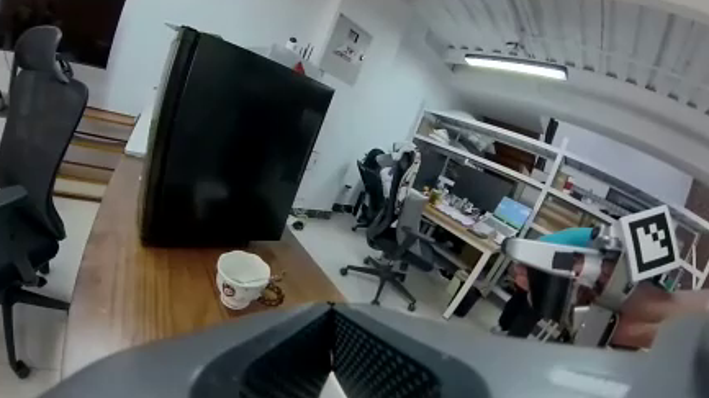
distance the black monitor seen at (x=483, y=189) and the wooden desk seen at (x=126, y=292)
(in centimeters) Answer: 291.1
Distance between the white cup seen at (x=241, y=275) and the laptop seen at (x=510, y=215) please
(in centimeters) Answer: 239.0
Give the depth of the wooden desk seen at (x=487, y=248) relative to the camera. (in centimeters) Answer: 167.1
